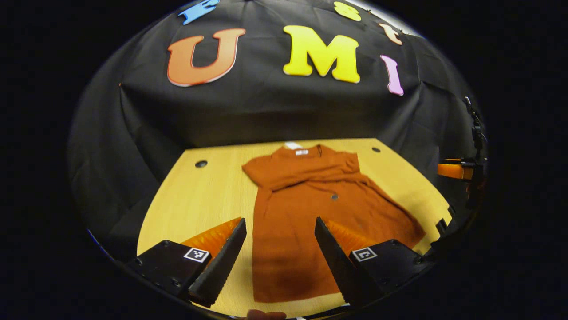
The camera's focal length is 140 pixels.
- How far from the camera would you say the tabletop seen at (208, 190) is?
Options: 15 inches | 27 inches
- 15 inches
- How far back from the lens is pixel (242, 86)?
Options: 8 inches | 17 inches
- 17 inches
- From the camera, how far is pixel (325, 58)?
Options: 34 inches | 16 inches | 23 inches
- 16 inches
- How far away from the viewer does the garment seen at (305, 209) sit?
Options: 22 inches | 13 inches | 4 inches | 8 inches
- 13 inches
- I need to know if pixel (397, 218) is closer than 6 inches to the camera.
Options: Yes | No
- No
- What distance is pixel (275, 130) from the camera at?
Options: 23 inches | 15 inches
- 23 inches
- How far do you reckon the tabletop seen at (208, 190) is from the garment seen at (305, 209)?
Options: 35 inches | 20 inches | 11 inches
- 11 inches
